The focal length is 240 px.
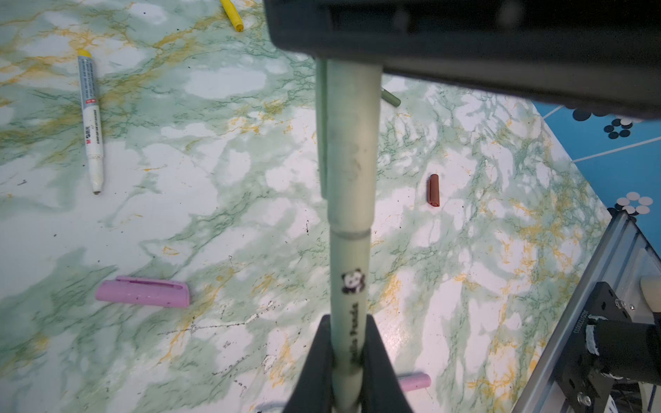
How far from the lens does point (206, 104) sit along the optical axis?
25.0cm

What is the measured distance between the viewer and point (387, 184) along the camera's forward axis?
0.954 feet

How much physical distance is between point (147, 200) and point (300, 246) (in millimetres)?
136

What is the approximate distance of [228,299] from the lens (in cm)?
21.0

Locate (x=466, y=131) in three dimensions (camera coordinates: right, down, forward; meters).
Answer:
(0.224, -0.116, 0.366)

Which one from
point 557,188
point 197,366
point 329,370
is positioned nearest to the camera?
point 329,370

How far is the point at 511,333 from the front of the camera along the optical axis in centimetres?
28.5

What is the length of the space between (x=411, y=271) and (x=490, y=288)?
0.118 meters

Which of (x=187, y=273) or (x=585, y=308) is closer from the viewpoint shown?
(x=187, y=273)

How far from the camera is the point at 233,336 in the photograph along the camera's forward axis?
0.671 feet

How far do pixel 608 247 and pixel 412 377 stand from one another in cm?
46.3

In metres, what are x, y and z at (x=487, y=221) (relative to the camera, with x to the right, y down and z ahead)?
(0.226, 0.020, 0.324)

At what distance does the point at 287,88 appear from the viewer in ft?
0.933

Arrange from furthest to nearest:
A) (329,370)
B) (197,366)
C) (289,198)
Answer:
(289,198), (197,366), (329,370)

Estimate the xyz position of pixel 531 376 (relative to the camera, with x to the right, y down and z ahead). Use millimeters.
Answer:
(241, 190, 278)

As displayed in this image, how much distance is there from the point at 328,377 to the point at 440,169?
0.316m

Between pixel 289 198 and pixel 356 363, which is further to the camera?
pixel 289 198

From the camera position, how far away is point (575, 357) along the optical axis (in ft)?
0.960

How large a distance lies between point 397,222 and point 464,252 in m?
0.101

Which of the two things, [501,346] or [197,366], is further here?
[501,346]

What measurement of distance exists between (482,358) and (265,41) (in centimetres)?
43.9

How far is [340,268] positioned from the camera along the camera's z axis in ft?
0.206

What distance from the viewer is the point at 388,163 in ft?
0.984
